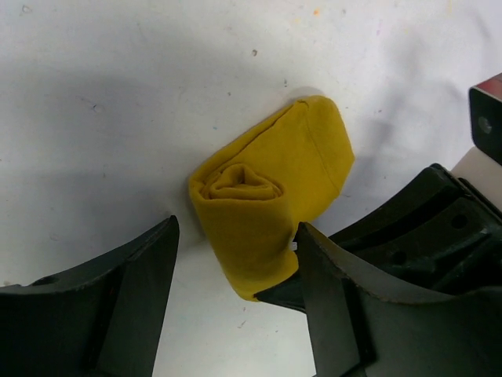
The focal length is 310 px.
how far do the fingers have to go forward to get to the mustard yellow sock at 274,178
Give it in millimetres. 30 mm
Looking at the gripper, is the mustard yellow sock at 274,178 off to its left or its right? Right
